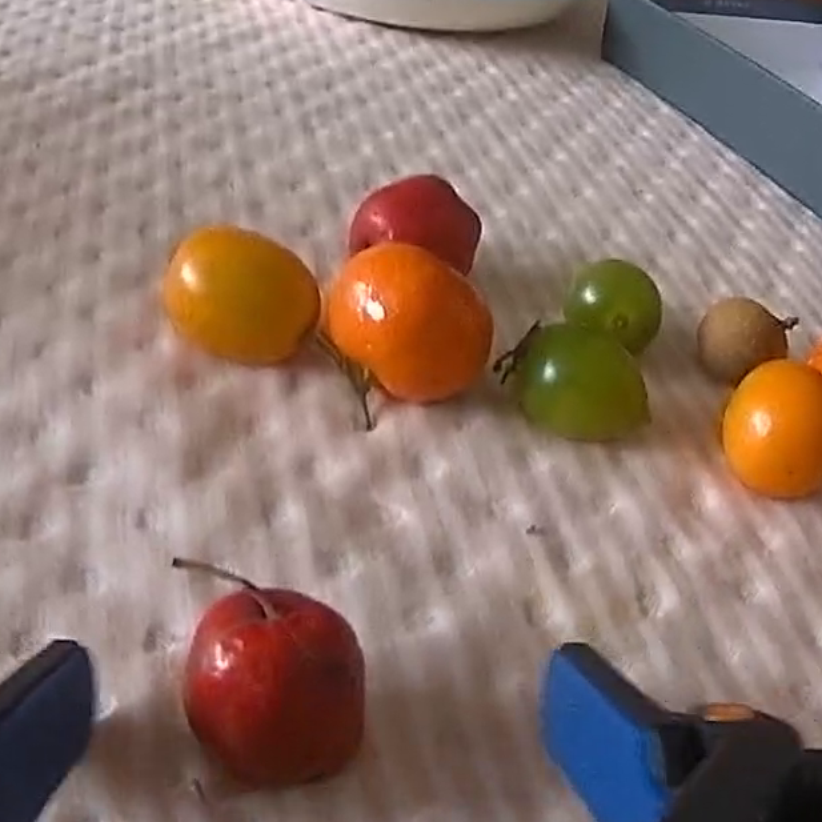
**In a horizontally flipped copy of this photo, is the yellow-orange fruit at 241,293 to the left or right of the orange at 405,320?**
Right.

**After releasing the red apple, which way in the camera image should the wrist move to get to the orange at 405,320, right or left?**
Right.

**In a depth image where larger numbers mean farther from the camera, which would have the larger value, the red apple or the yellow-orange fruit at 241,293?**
The yellow-orange fruit.

